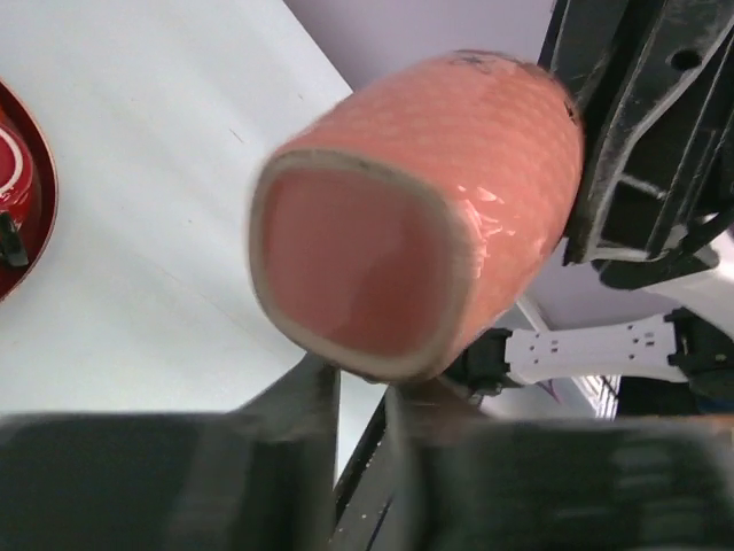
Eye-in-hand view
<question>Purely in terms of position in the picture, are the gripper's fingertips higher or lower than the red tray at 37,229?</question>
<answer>In the picture, the gripper's fingertips appear lower than the red tray at 37,229.</answer>
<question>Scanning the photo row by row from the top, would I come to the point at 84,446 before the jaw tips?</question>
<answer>No.</answer>
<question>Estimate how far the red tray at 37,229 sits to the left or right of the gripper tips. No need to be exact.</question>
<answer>Probably 30 cm to the left.</answer>
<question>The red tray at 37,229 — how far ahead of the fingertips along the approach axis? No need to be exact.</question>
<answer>Approx. 21 cm.</answer>
